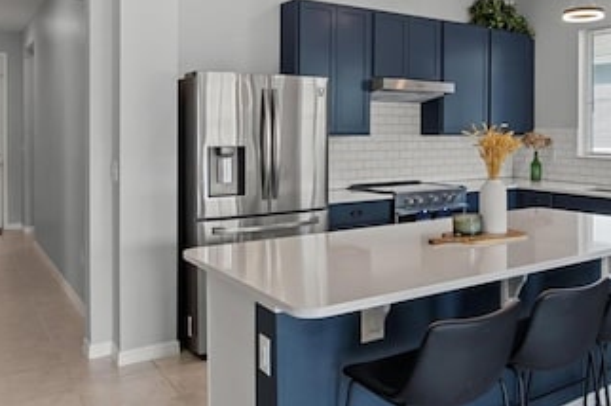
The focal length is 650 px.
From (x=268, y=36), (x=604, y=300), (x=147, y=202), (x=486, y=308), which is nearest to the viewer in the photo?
(x=604, y=300)

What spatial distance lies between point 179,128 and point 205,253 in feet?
5.92

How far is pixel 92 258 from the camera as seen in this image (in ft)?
13.9

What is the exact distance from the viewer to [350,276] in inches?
87.7

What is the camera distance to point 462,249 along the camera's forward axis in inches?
104

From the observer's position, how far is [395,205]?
192 inches

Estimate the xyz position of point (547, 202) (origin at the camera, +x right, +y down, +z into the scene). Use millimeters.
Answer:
(2099, -1, 5412)

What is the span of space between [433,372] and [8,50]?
8.89 meters

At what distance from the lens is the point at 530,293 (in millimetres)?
2942

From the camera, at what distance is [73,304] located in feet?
18.0

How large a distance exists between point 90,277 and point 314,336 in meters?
2.36

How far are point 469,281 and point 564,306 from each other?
35 centimetres

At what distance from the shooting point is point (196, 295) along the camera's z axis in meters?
4.11

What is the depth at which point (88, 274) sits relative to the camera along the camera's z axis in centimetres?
429

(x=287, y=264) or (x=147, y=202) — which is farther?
(x=147, y=202)

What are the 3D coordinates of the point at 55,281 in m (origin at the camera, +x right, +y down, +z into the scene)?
(-2.16, 0.67, 6.33)

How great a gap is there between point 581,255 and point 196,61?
3277 mm

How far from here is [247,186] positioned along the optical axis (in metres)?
4.17

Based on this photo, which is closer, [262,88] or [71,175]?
[262,88]

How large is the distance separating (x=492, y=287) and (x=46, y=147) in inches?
224

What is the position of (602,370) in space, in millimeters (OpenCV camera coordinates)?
(1206, 685, 2551)

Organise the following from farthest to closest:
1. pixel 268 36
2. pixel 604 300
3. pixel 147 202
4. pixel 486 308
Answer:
1. pixel 268 36
2. pixel 147 202
3. pixel 486 308
4. pixel 604 300

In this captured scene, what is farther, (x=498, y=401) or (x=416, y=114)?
(x=416, y=114)
